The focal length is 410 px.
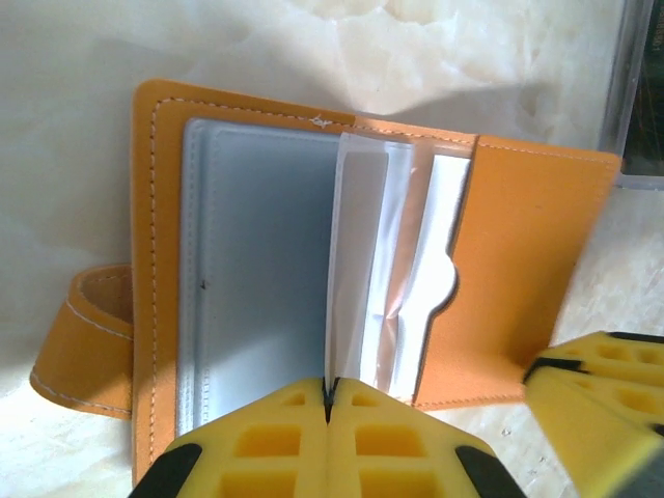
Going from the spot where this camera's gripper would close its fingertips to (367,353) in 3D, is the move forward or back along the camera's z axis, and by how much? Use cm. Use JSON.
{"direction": "forward", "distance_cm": 4.6}

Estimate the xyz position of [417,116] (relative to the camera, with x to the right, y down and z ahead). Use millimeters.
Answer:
(30, -43, 130)

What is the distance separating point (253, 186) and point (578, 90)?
0.16 meters

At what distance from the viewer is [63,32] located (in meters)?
0.08

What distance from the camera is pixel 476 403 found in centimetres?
16.6

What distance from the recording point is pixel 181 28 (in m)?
0.09

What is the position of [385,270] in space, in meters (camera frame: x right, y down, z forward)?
(0.020, 0.006, 0.133)

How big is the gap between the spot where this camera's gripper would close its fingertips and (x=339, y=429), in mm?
26

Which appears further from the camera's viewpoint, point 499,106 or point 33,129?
point 499,106

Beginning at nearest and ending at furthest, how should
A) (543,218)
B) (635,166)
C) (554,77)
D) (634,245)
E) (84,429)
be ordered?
(84,429)
(543,218)
(554,77)
(635,166)
(634,245)

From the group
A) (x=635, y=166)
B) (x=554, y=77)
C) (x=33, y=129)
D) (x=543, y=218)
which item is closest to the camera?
(x=33, y=129)

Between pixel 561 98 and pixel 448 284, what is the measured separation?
0.332 ft

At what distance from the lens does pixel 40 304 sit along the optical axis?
8.6cm

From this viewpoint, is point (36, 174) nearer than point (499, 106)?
Yes

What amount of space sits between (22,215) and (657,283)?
40.4 centimetres

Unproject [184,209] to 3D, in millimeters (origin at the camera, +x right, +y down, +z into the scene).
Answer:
(-31, -10, 91)

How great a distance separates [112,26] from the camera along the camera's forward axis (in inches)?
3.13

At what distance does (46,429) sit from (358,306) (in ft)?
0.29

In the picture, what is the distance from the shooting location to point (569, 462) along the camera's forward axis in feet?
0.43

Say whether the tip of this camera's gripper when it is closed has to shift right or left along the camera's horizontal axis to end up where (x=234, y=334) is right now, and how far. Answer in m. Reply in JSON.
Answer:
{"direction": "left", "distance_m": 0.025}

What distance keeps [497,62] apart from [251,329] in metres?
0.12

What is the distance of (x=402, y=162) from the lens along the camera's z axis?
0.12 metres

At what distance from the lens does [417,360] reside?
0.492 feet

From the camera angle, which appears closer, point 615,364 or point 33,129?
point 33,129

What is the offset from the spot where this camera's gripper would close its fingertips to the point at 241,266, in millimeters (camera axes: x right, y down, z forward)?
(-22, -31, 9)

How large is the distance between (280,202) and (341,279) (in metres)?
0.03

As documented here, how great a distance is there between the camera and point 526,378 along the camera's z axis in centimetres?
15.1
